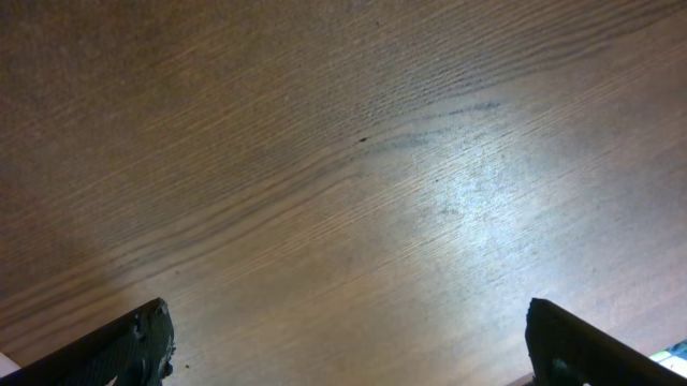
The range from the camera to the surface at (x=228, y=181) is 8.0 inches.
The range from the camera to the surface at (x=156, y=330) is 3.4 inches.
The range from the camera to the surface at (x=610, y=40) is 8.5 inches.
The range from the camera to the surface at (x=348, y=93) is 7.7 inches.
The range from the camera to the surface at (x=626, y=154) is 10.2 inches.
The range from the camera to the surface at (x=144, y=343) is 3.2 inches.
